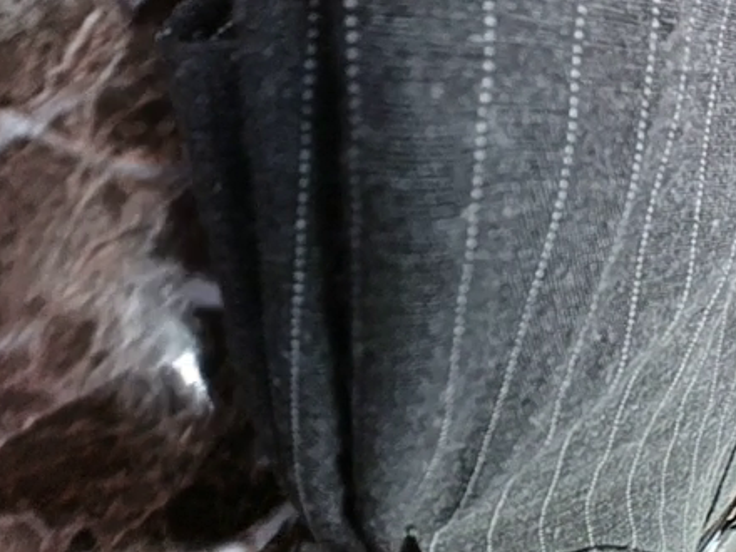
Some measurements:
Operator: camera to the point at (534, 482) distance pls
I need it in mm.
Robot: 109 mm
Operator: Need depth of the cloth seen at (512, 183) from the camera. I need it in mm.
Robot: 67 mm
Operator: How long would a straight line from the cloth seen at (512, 183) to the point at (373, 372) be in mm?
Robot: 28 mm
Operator: Estimate depth: the point at (373, 372). I need it in mm.
Robot: 67 mm
Operator: Please determine how far apart the point at (534, 482) and the point at (86, 465) are. I need it in mm.
Robot: 85 mm
Operator: How far away does the point at (328, 353) sit from the point where this was shot in mm?
Robot: 67 mm
